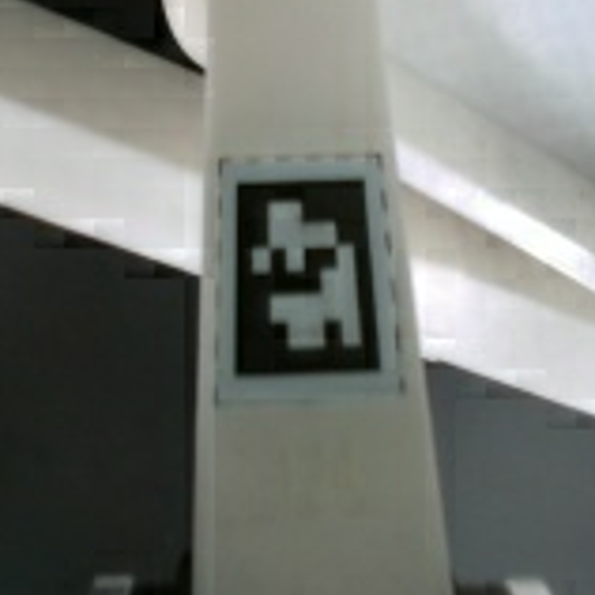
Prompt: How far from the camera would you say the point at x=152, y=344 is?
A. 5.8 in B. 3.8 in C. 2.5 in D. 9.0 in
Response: D. 9.0 in

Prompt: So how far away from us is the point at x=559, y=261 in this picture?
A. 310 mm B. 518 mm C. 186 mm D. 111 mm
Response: C. 186 mm

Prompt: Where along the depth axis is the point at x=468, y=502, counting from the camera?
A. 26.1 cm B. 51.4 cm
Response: A. 26.1 cm

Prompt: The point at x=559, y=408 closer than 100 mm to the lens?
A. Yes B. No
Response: B. No

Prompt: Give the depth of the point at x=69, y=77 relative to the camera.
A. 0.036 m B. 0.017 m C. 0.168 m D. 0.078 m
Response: C. 0.168 m

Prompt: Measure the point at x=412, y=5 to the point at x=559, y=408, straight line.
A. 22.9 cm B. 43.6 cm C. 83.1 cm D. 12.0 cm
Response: D. 12.0 cm

